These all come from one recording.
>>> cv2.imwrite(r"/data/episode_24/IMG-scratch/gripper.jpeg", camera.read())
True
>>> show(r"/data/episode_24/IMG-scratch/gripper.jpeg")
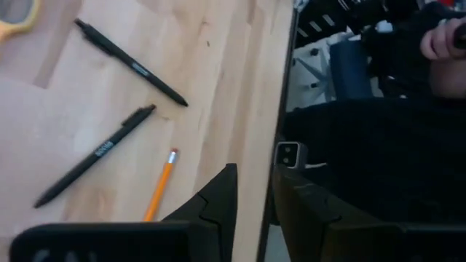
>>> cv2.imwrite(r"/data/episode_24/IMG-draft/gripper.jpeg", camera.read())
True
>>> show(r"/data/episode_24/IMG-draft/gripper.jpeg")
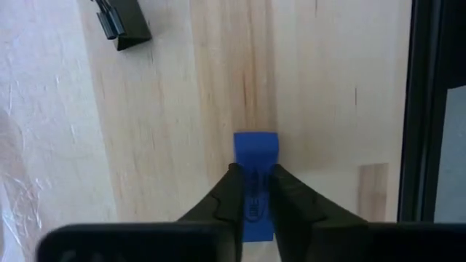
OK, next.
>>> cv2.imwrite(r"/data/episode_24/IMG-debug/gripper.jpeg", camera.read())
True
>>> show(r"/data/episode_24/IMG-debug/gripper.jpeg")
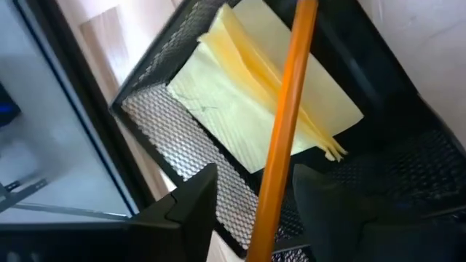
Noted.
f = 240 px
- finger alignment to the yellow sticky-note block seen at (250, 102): left 0.1 inches, then up 1.1 inches
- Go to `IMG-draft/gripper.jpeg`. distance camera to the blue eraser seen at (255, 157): 3.7 inches
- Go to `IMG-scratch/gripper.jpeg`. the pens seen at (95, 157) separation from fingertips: 7.0 inches
